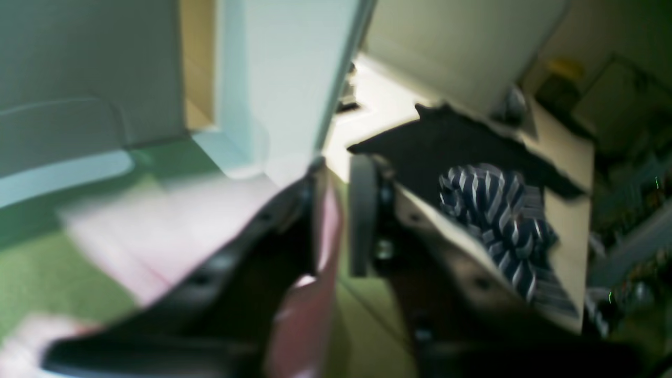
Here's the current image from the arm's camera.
Camera distance of the point at [246, 122] in mm? 487mm
Estimate the distance between the camera and the point at [70, 25]. (in mm) 329mm
Of the two, the point at [301, 116] and the point at [359, 310], which is closest to the camera? the point at [359, 310]
Find the real distance, not the image one, between the point at [246, 122] and the point at [577, 143]. (in mm) 1140mm
What's the depth to the point at [226, 210] in mm? 413mm
